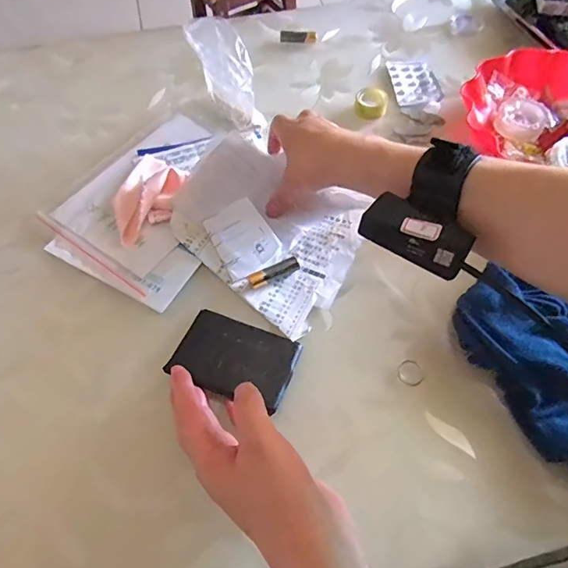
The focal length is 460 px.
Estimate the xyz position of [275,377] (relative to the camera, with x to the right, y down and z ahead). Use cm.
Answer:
(-0.7, 7.5, 37.0)

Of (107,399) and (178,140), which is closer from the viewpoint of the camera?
(107,399)

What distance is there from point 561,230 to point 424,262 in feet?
0.26

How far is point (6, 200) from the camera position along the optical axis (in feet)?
1.52

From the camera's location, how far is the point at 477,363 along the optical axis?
36.9 cm

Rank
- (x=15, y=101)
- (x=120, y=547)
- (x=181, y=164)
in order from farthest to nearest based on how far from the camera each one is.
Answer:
(x=15, y=101), (x=181, y=164), (x=120, y=547)

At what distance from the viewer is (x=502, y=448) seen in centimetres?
34.3

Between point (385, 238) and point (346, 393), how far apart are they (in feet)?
0.44

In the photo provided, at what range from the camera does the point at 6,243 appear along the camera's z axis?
17.35 inches

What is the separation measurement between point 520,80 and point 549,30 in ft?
0.36

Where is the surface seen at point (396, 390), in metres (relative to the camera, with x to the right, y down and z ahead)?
(0.090, 0.085, 0.366)

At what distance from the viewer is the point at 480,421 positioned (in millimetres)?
351

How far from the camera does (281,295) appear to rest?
1.356 ft

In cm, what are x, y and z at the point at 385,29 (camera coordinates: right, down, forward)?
(14.2, -35.8, 64.6)

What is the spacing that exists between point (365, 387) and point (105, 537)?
8.36 inches

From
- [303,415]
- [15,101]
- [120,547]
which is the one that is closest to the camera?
[120,547]

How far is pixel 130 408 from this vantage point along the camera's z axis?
35.4 centimetres

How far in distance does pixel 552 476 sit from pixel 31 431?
0.39 metres

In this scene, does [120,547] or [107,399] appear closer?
[120,547]

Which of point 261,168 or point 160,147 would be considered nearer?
point 261,168

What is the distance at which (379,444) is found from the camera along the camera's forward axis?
1.144 feet

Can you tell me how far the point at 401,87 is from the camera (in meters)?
0.56

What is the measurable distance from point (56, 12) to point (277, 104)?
5.647ft
